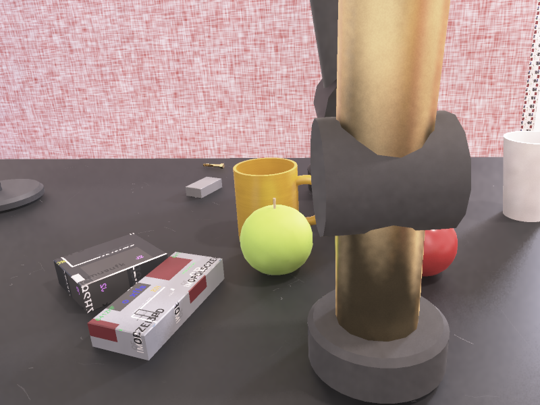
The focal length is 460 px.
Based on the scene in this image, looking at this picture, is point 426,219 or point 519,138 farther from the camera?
point 519,138

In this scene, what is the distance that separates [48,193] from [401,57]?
647 millimetres

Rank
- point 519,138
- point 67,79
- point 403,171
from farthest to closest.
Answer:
point 67,79 → point 519,138 → point 403,171

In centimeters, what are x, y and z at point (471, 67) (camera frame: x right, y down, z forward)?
(43.2, -29.0, 99.5)

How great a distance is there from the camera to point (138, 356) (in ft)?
1.123

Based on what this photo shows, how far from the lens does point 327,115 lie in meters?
0.575

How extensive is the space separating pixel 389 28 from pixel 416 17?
0.042ft

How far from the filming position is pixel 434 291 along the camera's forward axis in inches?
15.98

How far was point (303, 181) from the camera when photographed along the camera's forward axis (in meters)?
0.494

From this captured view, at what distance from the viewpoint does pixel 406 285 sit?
11.08 inches

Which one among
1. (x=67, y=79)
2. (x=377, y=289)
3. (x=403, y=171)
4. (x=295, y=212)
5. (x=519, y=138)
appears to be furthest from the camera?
(x=67, y=79)

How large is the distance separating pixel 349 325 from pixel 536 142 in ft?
1.274

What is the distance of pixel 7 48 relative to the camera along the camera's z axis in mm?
1163

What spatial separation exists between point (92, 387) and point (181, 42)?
0.918 m

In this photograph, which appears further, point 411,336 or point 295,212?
point 295,212

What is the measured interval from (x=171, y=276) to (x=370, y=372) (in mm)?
201

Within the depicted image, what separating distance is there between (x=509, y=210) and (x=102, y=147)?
999 mm

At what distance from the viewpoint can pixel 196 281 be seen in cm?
39.9

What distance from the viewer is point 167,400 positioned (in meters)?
0.303

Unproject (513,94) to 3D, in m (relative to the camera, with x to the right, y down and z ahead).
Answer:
(0.525, -0.234, 1.000)

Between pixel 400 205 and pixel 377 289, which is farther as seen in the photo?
pixel 377 289

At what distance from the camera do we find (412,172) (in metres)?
0.247

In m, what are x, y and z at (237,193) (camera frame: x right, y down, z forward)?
(-0.034, -0.010, 0.497)
